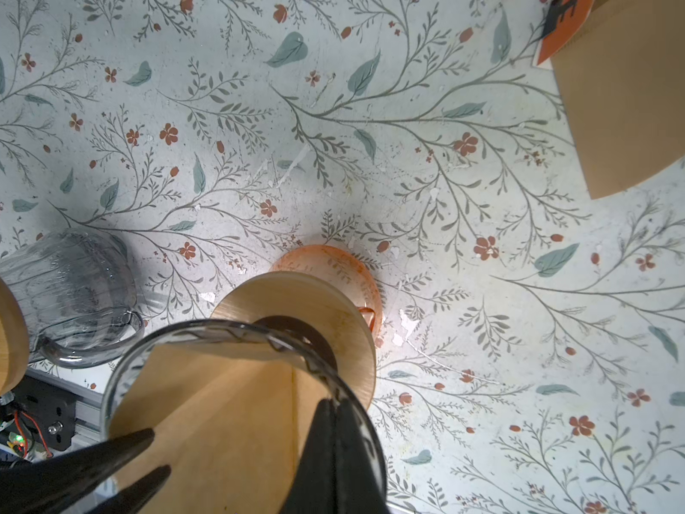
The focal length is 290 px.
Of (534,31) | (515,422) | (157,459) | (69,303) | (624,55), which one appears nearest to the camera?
(157,459)

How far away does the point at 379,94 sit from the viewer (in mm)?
216

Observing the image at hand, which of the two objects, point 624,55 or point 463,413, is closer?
point 624,55

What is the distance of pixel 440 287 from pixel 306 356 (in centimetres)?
17.4

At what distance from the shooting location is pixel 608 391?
9.37 inches

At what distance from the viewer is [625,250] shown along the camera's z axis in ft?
0.707

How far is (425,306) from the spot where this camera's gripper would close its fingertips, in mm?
166

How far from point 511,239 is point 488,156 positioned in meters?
0.062

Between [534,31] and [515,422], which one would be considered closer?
[534,31]

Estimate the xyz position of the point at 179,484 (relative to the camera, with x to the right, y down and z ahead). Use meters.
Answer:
(-0.064, 0.083, 0.113)

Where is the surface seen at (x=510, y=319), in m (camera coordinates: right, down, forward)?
(0.136, 0.047, 0.237)

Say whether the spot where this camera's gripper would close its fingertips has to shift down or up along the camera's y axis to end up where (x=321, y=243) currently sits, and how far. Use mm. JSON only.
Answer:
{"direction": "up", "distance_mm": 60}

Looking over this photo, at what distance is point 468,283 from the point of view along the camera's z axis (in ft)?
0.774

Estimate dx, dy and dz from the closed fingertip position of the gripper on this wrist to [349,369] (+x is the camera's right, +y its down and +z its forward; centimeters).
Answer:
(0.7, 0.7, 5.8)

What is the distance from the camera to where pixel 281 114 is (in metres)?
0.228

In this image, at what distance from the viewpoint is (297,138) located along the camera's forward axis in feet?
0.757

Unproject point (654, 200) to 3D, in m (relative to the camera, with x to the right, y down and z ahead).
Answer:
(0.219, -0.037, 0.207)

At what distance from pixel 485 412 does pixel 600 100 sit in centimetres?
23.4

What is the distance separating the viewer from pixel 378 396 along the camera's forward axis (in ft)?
0.880

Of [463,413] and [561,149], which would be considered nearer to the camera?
[561,149]

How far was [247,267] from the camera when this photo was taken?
10.23 inches

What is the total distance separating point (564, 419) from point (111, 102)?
464mm

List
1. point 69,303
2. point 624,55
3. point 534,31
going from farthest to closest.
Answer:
1. point 69,303
2. point 534,31
3. point 624,55

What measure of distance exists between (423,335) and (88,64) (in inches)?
14.31

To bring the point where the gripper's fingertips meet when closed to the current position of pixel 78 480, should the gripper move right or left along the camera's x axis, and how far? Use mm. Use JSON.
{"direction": "left", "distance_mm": 79}

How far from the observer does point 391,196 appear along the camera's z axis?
0.754 ft

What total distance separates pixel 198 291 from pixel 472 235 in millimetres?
247
